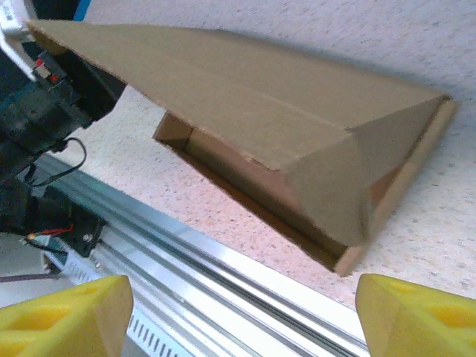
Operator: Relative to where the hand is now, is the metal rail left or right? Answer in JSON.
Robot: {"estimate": "left"}
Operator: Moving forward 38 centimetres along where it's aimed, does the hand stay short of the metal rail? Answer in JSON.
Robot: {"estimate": false}
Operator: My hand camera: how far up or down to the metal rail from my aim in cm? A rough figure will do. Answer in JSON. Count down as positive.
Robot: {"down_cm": 21}
